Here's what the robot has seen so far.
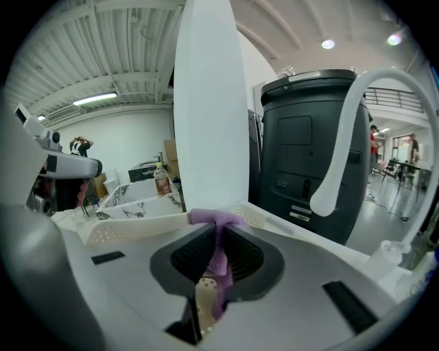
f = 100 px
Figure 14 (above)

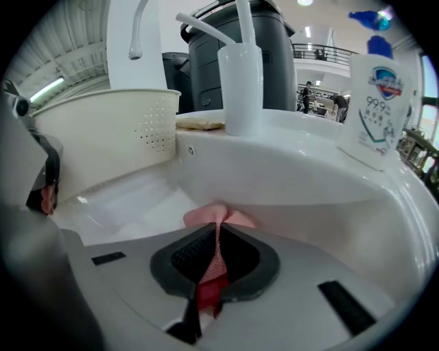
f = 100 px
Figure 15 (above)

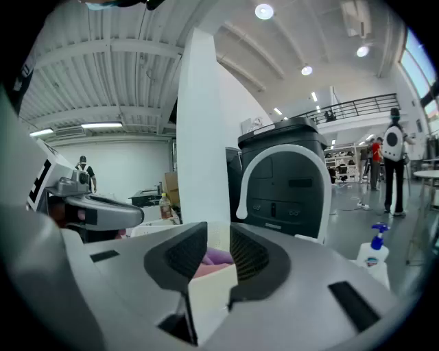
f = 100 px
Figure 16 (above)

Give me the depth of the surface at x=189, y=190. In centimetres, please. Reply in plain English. About 54.3cm.
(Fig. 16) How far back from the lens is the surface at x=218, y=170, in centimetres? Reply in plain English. Around 57.7cm.
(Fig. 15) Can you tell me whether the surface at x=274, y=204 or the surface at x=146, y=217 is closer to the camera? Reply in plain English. The surface at x=274, y=204 is nearer the lens.
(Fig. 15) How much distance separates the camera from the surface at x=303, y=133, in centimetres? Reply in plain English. Depth: 12.0cm.
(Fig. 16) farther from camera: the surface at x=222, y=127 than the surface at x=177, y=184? Nope
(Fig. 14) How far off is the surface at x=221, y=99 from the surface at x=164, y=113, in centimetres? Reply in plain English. About 384.0cm.
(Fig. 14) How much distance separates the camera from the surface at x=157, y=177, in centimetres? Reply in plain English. The depth is 51.9cm.
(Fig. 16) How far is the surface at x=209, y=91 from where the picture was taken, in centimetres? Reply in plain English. Approximately 56.1cm.
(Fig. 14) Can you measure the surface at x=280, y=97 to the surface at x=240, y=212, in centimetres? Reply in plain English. Around 52.8cm, point to point.
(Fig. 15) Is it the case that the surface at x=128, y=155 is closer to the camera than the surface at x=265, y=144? Nope
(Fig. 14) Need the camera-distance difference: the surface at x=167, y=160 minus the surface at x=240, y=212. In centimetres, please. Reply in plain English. 96.2cm, approximately.
